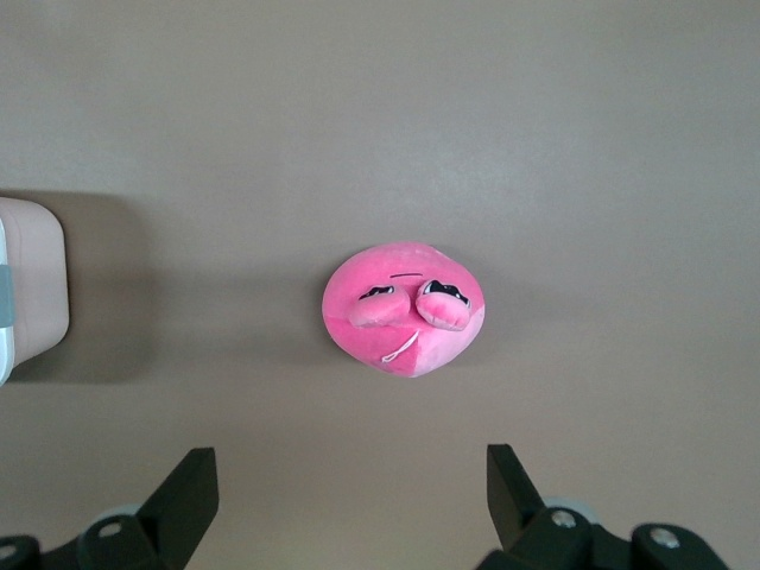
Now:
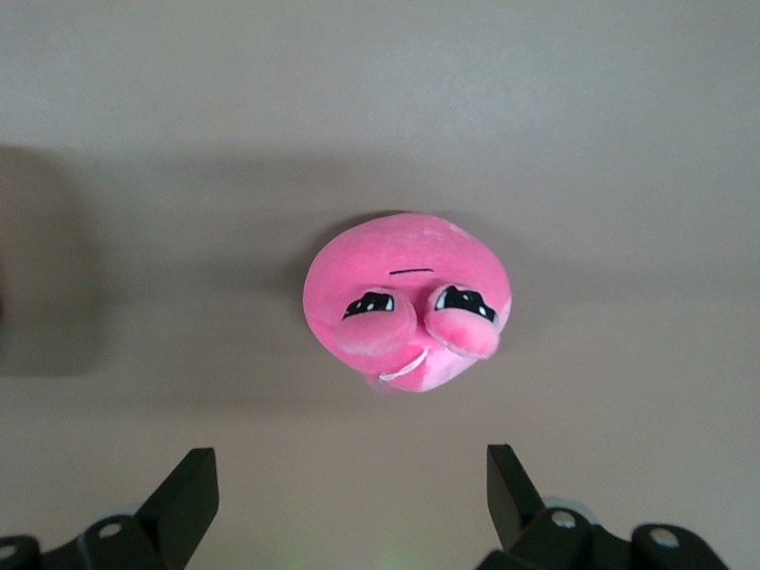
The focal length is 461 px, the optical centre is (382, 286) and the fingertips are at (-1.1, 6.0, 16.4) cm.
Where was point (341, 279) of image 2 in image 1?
[353, 283]
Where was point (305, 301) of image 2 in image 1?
[324, 305]
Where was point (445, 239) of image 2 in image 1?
[432, 257]
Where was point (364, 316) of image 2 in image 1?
[372, 297]
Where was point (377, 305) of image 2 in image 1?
[381, 291]
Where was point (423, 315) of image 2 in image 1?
[415, 299]
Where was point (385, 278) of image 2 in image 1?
[386, 280]
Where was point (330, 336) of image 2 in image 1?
[344, 328]
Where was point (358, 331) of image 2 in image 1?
[367, 305]
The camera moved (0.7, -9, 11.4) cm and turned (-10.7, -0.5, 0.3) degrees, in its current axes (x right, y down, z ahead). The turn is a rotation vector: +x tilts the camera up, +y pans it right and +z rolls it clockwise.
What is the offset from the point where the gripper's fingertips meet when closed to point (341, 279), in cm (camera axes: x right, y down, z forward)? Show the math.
Same point in image 1: (353, 283)
Lens distortion: small
With the camera's turn undone = (353, 283) rotated by (10.7, 0.5, -0.3) degrees = (356, 196)
Disparity in y = 196 − 279 = -83 px
Pixels from centre = 196 − 286 = -90 px
Depth = (focal length × move down − pixels from centre × move ahead) / disparity = (461 × (-9) − (-90) × 11.4) / (-83) = (-4149 − (-1026)) / (-83) = -3123 / (-83) = 37.6 cm
Right of the camera = (x − centre x) × depth / focal length = (341 − 382) × 37.6 / 461 = -3.3 cm
Down from the camera = (y − centre y) × depth / focal length = (279 − 286) × 37.6 / 461 = -0.6 cm
From the fingertips = (right, down, depth) − fingertips = (-3.3, -0.6, 37.6) − (-1.1, 6.0, 16.4) = (-2.2, -6.6, 21.2) cm
Would closing now pinch that exact spot? no
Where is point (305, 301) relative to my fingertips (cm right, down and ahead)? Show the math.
Same point in image 1: (324, 305)
Lens distortion: small
With the camera's turn undone = (324, 305) rotated by (10.7, 0.5, -0.3) degrees = (327, 219)
Disparity in y = 219 − 301 = -82 px
Pixels from centre = 219 − 286 = -67 px
Depth = (focal length × move down − pixels from centre × move ahead) / disparity = (461 × (-9) − (-67) × 11.4) / (-82) = (-4149 − (-763.8)) / (-82) = -3385.2 / (-82) = 41.3 cm
Right of the camera = (x − centre x) × depth / focal length = (305 − 382) × 41.3 / 461 = -6.9 cm
Down from the camera = (y − centre y) × depth / focal length = (301 − 286) × 41.3 / 461 = 1.3 cm
From the fingertips = (right, down, depth) − fingertips = (-6.9, 1.3, 41.3) − (-1.1, 6.0, 16.4) = (-5.8, -4.7, 24.9) cm
Would closing now pinch that exact spot? no
